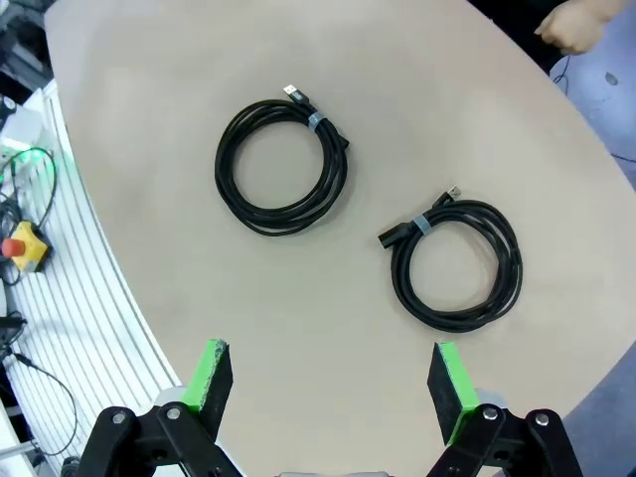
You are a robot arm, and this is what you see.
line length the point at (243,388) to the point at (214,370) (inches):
11
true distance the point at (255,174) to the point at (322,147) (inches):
3
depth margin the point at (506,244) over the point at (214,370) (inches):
9
